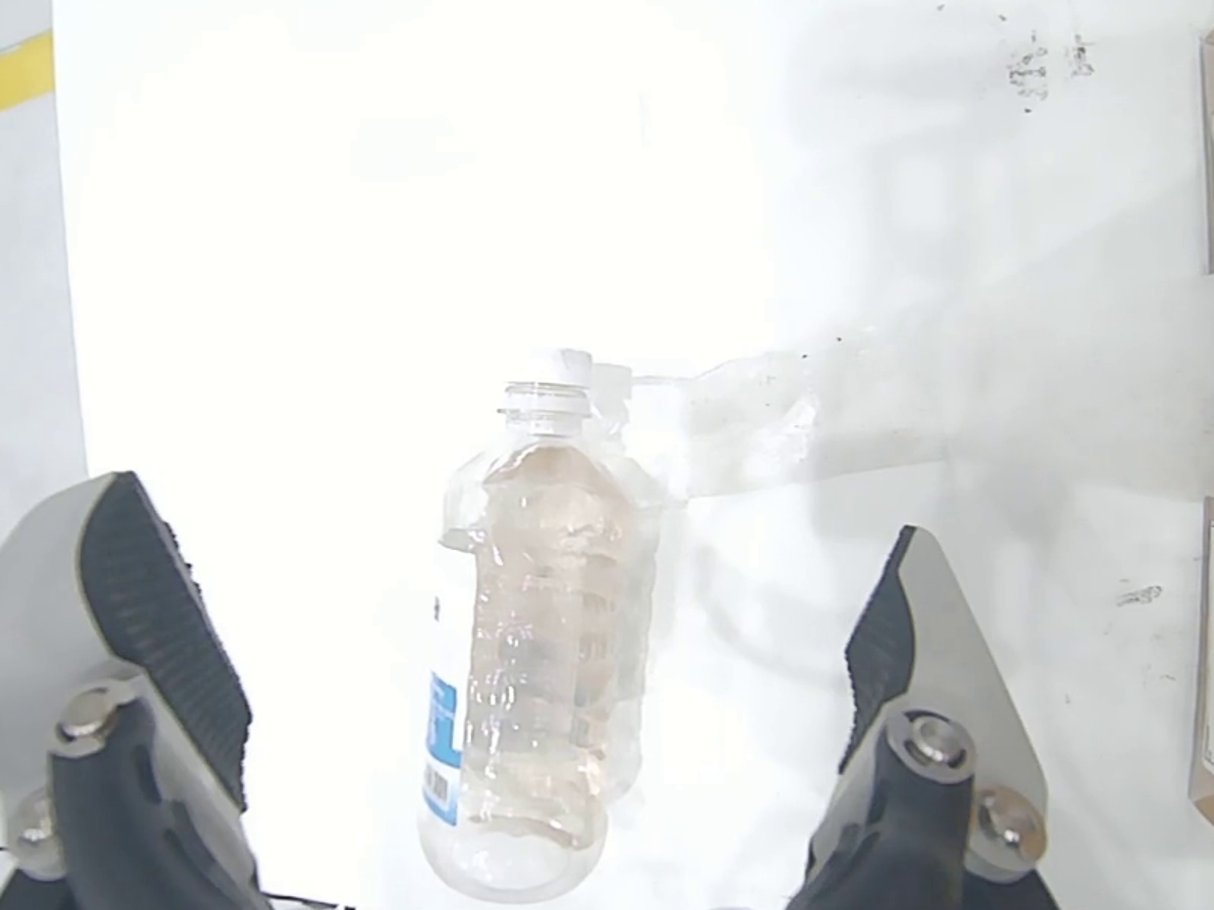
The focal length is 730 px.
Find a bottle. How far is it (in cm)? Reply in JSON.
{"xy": [537, 523], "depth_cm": 28.1}
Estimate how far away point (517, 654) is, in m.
0.24
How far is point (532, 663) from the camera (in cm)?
24.8
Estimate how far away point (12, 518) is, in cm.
123.6
